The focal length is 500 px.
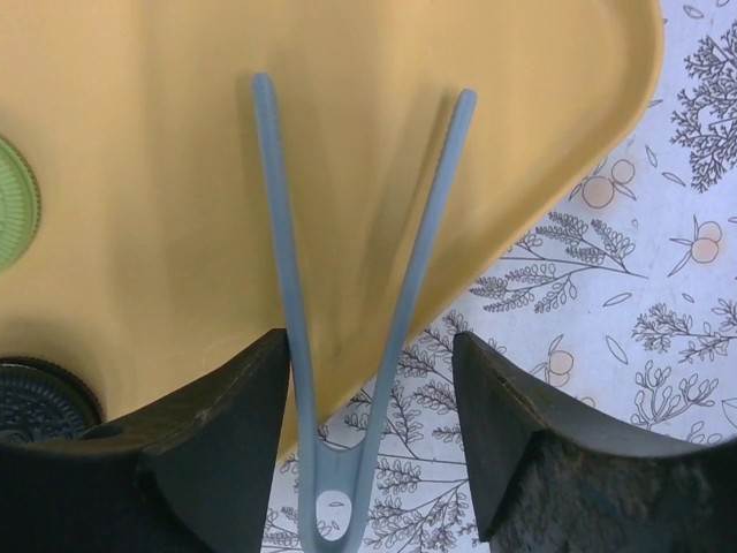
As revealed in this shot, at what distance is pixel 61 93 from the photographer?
0.14 metres

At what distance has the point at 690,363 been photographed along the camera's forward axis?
0.18m

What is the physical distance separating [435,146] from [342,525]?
132mm

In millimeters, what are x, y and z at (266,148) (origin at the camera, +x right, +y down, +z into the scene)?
(-29, -37, 143)

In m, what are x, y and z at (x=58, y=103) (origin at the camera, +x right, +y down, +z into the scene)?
(-0.086, -0.048, 0.138)

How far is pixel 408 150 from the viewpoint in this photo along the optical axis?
153 millimetres

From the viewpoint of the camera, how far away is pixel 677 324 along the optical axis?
179 mm

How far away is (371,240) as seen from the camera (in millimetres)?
156

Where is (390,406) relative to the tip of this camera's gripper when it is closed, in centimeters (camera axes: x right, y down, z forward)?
(0.7, 2.4, 2.0)

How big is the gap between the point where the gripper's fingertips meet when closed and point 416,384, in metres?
0.03

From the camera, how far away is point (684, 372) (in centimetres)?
18.3

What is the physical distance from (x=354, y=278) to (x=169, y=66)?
0.08 metres

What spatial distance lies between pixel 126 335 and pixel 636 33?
0.18 m

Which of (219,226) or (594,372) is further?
(594,372)

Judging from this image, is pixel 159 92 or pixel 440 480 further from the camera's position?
pixel 440 480

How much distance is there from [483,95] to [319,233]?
66 mm

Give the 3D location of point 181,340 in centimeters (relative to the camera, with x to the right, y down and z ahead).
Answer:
(-5.7, 2.0, 15.2)

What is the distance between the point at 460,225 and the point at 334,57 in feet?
0.21

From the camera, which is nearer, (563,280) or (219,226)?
(219,226)

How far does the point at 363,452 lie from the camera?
167 millimetres

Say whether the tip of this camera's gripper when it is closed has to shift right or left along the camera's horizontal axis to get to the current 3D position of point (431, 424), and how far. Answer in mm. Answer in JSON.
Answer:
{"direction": "right", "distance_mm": 21}

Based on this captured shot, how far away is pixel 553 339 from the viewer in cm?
17.3

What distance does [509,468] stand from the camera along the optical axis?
8.8 centimetres

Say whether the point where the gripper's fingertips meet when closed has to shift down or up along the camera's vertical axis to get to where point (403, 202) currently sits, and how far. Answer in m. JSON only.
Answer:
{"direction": "up", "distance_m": 0.043}

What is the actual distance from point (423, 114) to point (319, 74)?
1.30 inches
